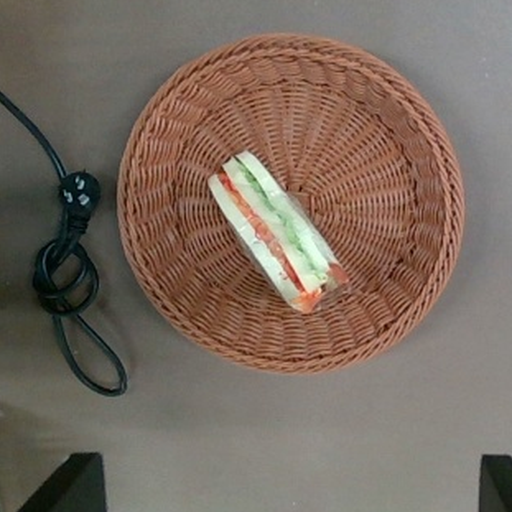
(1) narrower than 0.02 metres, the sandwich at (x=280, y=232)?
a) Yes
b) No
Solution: b
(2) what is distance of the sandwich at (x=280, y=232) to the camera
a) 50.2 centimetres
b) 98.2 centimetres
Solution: a
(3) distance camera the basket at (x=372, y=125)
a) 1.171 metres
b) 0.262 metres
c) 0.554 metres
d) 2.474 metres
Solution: c
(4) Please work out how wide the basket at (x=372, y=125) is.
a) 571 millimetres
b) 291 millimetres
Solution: b
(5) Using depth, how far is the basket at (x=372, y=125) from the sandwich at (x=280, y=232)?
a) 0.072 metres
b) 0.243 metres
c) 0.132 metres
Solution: c
